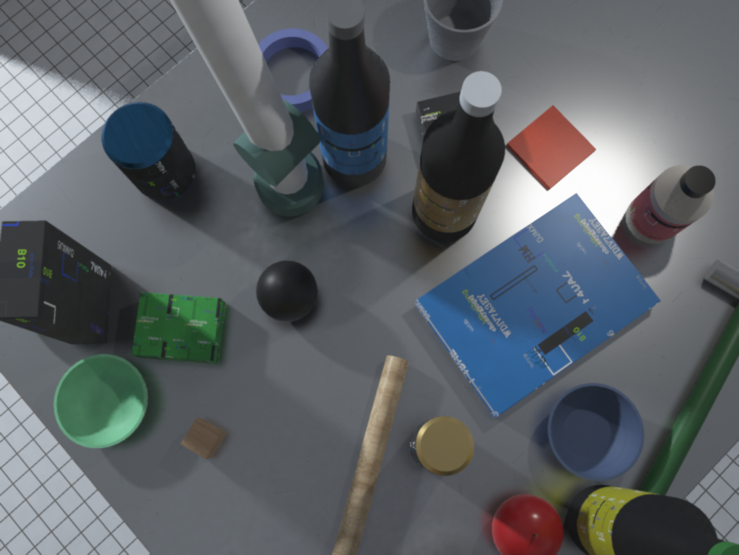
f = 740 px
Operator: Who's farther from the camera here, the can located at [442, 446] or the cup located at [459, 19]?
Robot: Comparing how far the can located at [442, 446] and the cup located at [459, 19] are from the camera, the farther is the cup.
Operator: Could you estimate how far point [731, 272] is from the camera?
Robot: Seen from the camera, point [731, 272] lies at a depth of 81.5 cm.
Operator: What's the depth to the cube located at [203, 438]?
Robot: The cube located at [203, 438] is at a depth of 77.4 cm.
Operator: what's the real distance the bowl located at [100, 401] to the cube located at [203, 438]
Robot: The estimated distance from the cube located at [203, 438] to the bowl located at [100, 401] is 13.0 cm.
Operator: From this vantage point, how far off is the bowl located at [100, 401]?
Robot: The camera is separated from the bowl located at [100, 401] by 81.0 cm.
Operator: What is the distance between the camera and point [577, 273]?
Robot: The image puts point [577, 273] at a depth of 81.6 cm.
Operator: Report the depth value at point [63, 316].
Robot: By my estimate, point [63, 316] is 71.2 cm from the camera.
